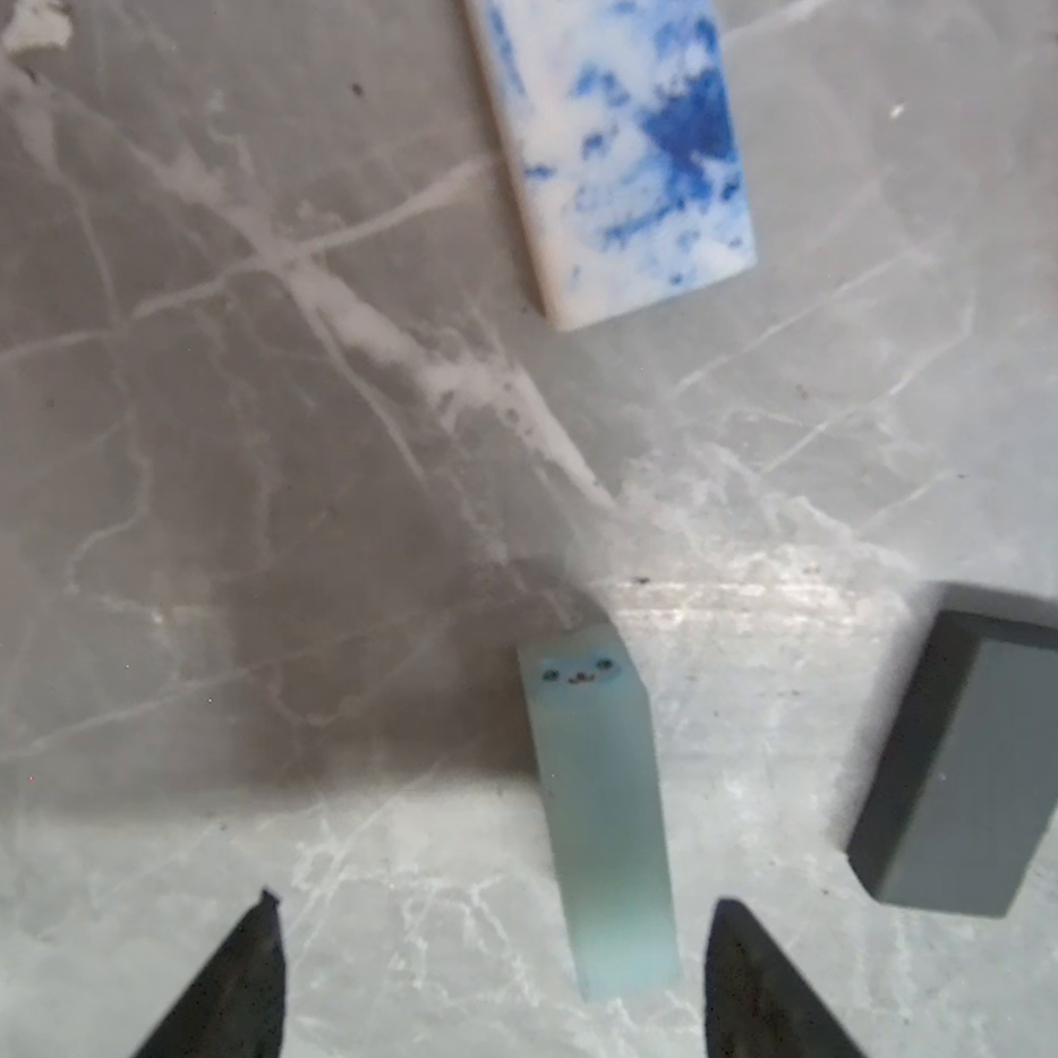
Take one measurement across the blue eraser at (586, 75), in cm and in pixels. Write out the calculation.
Actual size ~ 2.5 cm
Opposite edges: (493, 99), (719, 41)
Size in the image = sqrt((719 - 493)**2 + (99 - 41)**2) = 233 px
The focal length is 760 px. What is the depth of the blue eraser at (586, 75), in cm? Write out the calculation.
Distance = focal length * actual size / size in the image = 760 * 2.5 / 233 = 8.2 cm
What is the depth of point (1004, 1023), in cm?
14.6
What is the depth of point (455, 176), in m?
0.091
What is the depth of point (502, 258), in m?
0.095
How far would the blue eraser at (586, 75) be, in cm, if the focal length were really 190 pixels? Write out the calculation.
Distance = focal length * actual size / size in the image = 190 * 2.5 / 233 = 2.0 cm
